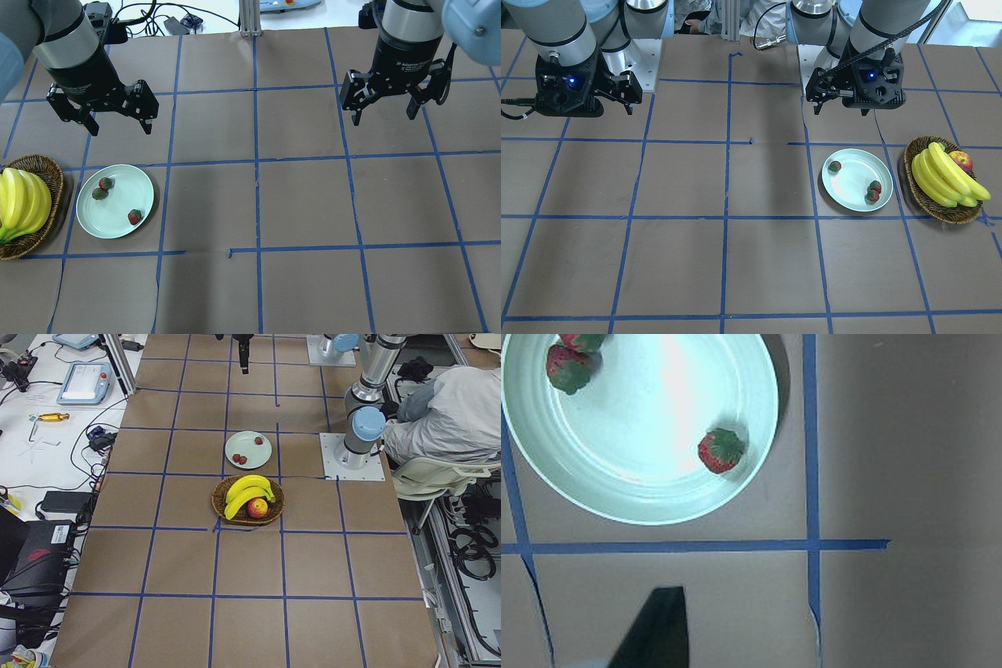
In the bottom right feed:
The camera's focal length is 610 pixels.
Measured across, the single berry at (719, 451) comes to 3.1 cm.
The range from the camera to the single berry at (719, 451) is 43.9 cm.
